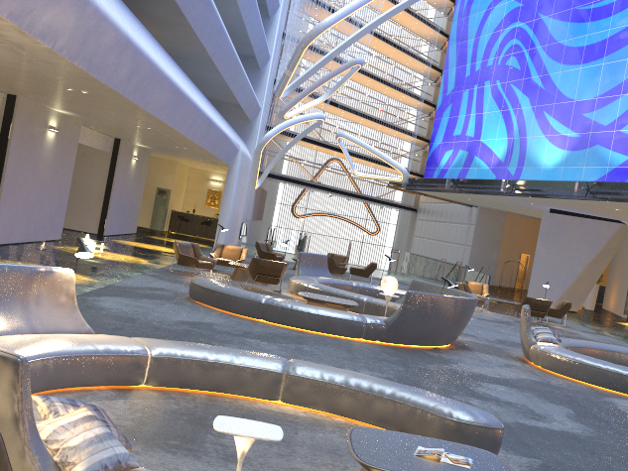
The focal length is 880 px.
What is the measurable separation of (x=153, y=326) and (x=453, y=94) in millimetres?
33789

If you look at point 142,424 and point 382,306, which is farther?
point 382,306

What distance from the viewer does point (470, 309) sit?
1613cm

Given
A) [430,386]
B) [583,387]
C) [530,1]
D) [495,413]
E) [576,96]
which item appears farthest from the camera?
[530,1]

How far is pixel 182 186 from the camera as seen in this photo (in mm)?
45881

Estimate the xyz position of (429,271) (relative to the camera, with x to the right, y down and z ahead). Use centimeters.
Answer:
(756, 234, 5799)

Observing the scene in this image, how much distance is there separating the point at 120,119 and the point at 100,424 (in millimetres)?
17829

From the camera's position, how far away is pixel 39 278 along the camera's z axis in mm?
8153

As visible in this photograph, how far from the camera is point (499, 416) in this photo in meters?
10.3

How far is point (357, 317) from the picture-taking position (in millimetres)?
14793

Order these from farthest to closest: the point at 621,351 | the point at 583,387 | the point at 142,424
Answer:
the point at 621,351 → the point at 583,387 → the point at 142,424

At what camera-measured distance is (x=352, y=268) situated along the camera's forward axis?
30.7 meters

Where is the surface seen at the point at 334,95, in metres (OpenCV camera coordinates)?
(1.26, -8.49, 53.22)

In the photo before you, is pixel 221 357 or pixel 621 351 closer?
pixel 221 357

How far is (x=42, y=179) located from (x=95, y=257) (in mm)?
2611

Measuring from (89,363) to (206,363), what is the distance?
1214 mm

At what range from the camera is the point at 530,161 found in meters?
35.8

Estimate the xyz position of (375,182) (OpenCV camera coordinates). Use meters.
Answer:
(4.11, -3.53, 58.91)

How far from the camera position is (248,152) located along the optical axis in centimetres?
4201

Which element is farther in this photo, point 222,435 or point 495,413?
point 495,413

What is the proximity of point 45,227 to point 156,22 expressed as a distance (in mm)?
6902

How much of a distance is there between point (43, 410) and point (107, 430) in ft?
1.54

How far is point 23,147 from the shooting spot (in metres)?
20.5
